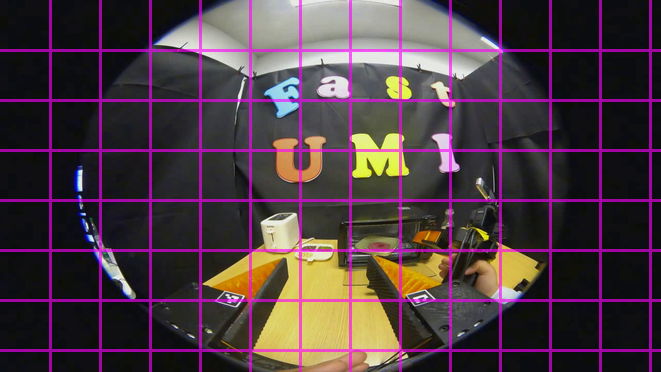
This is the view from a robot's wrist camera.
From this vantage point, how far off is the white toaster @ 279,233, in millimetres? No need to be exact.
Approx. 659 mm.
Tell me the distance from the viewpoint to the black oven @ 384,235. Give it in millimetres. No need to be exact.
Approx. 683 mm.
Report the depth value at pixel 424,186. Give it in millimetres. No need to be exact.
Approx. 916 mm.
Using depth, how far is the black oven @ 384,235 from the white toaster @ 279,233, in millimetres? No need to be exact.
Approx. 461 mm.
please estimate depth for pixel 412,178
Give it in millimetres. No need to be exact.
Approx. 932 mm.
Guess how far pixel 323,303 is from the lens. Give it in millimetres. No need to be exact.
Approx. 341 mm.
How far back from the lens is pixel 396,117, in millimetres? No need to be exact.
Approx. 938 mm.
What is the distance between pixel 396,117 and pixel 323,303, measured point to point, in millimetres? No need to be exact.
Approx. 1171 mm.
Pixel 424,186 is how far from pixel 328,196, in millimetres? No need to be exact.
Approx. 610 mm.
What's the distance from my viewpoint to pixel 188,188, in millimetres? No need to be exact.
Approx. 618 mm.
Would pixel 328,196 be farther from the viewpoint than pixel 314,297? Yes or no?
Yes.
